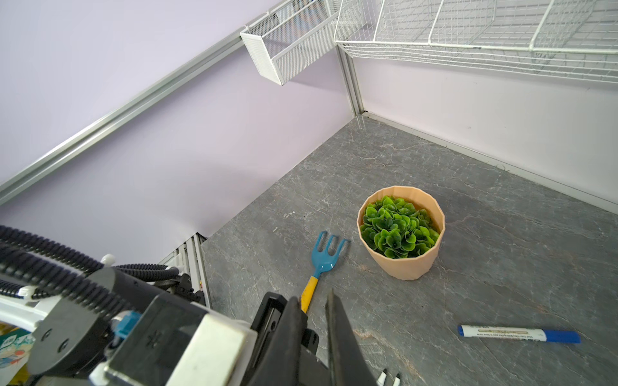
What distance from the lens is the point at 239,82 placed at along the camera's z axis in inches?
23.54

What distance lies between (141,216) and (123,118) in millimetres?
271

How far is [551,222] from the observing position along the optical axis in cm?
38.1

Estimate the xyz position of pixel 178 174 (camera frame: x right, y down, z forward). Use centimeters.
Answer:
(-38.6, -3.0, 61.9)

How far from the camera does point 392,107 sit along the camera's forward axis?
709 mm

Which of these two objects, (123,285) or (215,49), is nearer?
(123,285)

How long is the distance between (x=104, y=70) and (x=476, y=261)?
81.5cm

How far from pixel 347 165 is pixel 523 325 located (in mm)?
475

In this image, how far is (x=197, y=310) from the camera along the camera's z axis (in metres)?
0.094

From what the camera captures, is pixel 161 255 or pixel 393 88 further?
pixel 161 255

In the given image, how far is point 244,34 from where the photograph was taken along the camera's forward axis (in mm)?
515

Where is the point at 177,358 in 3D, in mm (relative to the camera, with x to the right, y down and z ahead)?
(-52, 62, 82)

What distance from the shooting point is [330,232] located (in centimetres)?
54.3

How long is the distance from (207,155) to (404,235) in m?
0.562

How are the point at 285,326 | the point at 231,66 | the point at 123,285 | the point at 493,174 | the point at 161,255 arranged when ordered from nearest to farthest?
the point at 285,326 → the point at 123,285 → the point at 493,174 → the point at 231,66 → the point at 161,255

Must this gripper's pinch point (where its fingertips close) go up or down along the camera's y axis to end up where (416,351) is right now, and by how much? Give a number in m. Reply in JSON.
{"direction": "down", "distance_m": 0.198}

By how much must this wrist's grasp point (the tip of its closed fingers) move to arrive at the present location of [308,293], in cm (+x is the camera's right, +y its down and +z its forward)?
(-0.8, 15.9, 35.6)

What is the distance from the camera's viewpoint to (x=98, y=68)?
1.472 ft

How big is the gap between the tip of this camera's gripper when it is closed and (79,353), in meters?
0.134

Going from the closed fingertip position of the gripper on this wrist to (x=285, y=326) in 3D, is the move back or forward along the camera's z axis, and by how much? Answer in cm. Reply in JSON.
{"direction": "back", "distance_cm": 2.3}

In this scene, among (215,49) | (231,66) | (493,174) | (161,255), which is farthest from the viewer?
(161,255)

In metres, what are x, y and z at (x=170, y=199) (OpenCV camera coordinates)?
(-0.421, 0.039, 0.640)

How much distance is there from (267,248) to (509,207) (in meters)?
0.545

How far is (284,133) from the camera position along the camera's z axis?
28.57 inches

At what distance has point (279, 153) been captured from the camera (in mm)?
747

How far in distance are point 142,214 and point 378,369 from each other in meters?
0.683

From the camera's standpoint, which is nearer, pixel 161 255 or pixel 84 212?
pixel 84 212
